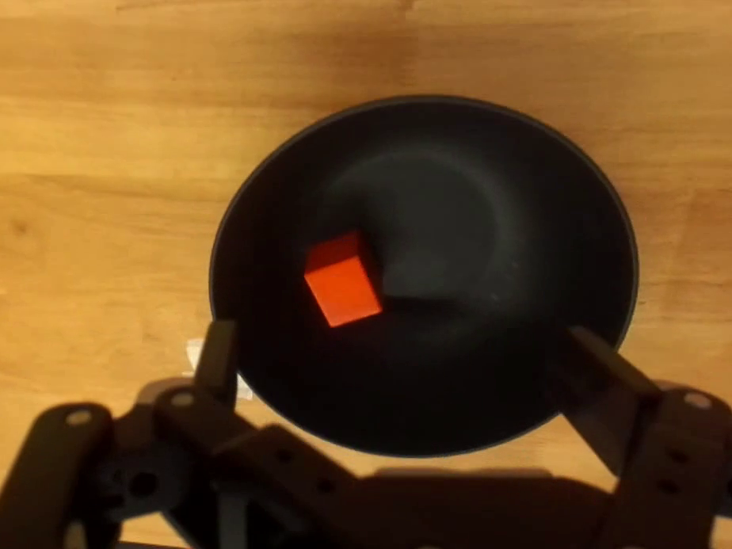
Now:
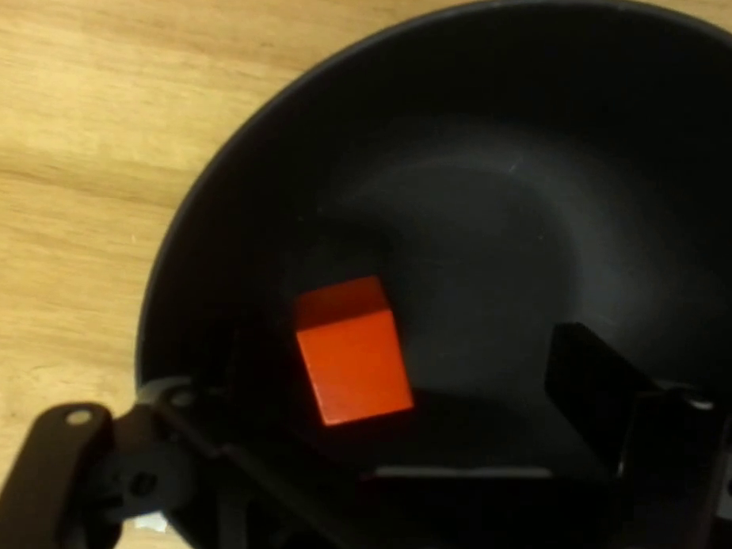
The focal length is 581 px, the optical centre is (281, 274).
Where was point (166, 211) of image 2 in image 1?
[220, 205]
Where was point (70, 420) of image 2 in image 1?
on the gripper
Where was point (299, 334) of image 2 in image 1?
[306, 276]
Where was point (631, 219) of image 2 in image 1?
[515, 178]
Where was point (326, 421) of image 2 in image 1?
[331, 324]
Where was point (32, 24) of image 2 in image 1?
[122, 105]
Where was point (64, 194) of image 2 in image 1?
[157, 202]
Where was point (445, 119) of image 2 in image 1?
[379, 134]
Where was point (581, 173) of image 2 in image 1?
[478, 152]
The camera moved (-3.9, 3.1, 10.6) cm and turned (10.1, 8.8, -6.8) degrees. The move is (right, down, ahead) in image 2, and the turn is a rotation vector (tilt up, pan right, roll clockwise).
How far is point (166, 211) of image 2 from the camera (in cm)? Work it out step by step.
Same point in image 1: (220, 205)
Lens distortion: small
With the camera's turn undone = (220, 205) rotated by (-10.1, -8.8, 6.8) degrees = (131, 295)
Disparity in y = 295 - 211 = 84 px
Pixels from centre = 295 - 274 = 21 px
Depth = (focal length · move down - pixels from centre · move ahead) / disparity = (581 · 3.1 - 21 · 10.6) / 84 = (1801.1 - 222.6) / 84 = 1578.5 / 84 = 18.8 cm
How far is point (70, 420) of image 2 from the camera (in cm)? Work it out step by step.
Same point in image 1: it moves with the camera, so can't triangulate
Estimated depth ≈ 10.5 cm
